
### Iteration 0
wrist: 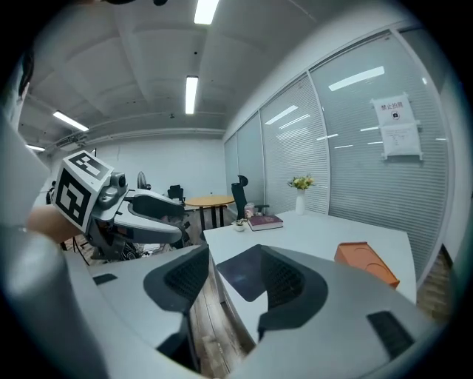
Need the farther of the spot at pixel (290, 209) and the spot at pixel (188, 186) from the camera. The spot at pixel (188, 186) lies farther out.
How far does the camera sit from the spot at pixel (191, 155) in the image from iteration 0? Around 11.5 ft.
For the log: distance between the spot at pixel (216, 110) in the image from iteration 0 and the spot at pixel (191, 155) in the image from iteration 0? That's roughly 5.7 ft.

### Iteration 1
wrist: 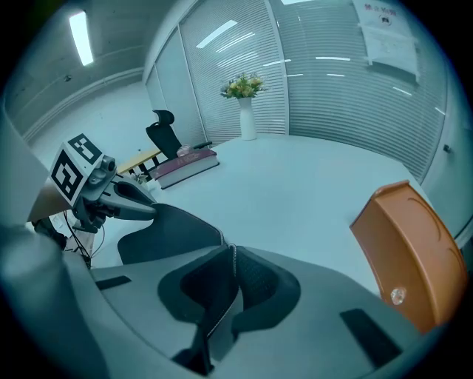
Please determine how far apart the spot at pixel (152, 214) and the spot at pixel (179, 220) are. My estimate is 0.2 ft.
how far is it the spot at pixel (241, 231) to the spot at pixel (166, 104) Close to 8.6 ft.
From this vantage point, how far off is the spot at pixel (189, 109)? Roughly 4.3 ft.
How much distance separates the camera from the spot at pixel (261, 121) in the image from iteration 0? The depth is 6.0 ft.
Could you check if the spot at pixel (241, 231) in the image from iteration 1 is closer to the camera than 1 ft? Yep
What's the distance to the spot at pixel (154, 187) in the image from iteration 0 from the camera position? 10.3 ft or so.
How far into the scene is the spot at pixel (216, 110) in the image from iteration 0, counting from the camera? Close to 10.5 ft.
